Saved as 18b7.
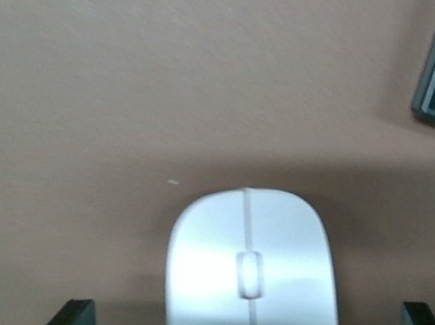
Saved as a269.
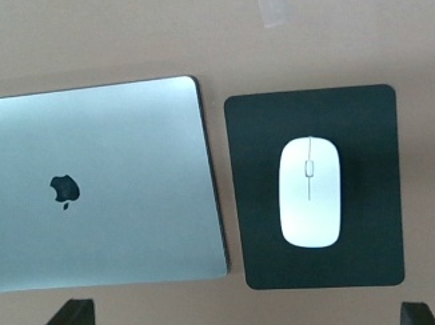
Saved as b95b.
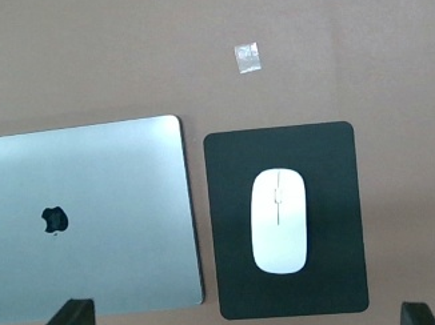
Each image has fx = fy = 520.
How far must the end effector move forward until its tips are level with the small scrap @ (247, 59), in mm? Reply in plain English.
Counting only the direction the gripper points, the small scrap @ (247, 59) is ahead of the jaw tips by 400 millimeters.

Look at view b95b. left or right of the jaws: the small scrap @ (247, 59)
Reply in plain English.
The side of the gripper that the small scrap @ (247, 59) is on is the left.

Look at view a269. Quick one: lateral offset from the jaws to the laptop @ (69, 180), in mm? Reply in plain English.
Centering the tool tip on the laptop @ (69, 180) calls for a sideways translation of 205 millimeters left.

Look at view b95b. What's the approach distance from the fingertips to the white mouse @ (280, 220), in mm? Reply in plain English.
The remaining forward travel before the fingers are even with the white mouse @ (280, 220) is 364 millimeters.

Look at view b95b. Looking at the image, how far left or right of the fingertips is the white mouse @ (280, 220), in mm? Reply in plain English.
Taken left-right from the claw, the white mouse @ (280, 220) is located 9 millimeters right.

